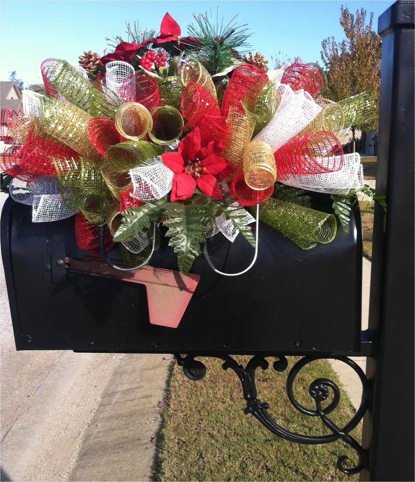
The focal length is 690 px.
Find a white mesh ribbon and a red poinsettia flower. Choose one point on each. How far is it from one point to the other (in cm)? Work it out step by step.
White mesh ribbon: pixel (331, 179), depth ≈ 94.5 cm
Red poinsettia flower: pixel (197, 168), depth ≈ 93.0 cm
Difference across the image ≈ 18.5 cm
Depth difference = 94.5 - 93.0 = 1.5 cm
Distance = √(difference across the image² + depth difference²) = √(18.5² + 1.5²) = 18.6 cm
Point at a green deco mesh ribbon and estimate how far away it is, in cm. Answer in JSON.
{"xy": [79, 89], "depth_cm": 95.2}
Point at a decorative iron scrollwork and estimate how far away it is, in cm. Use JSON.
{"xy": [314, 392], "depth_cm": 108.7}
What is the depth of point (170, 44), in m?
1.010
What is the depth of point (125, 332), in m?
1.010
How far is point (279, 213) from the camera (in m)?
0.960
